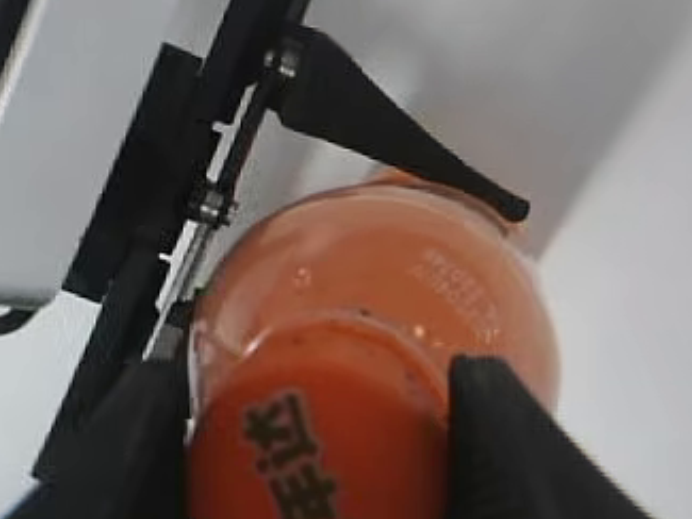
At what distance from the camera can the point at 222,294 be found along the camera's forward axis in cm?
16.6

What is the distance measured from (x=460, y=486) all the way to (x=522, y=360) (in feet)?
0.160

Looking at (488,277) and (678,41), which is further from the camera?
(678,41)

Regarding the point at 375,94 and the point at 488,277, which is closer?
the point at 488,277

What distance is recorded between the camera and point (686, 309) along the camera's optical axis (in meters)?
0.337

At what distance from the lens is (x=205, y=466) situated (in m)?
0.115

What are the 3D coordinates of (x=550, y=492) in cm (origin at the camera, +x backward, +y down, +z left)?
(-8.9, 2.0, -1.7)

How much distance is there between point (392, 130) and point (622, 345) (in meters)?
0.129

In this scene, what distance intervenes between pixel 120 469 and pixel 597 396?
0.275 meters

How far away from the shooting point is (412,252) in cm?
15.4

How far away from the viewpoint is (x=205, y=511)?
0.116 m

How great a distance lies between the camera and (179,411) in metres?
0.106

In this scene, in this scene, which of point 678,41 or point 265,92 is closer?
point 265,92

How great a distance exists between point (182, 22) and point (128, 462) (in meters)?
0.282

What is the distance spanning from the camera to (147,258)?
24.5cm

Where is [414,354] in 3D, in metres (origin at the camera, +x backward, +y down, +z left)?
(-0.122, 0.011, -0.008)

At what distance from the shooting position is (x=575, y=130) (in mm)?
336
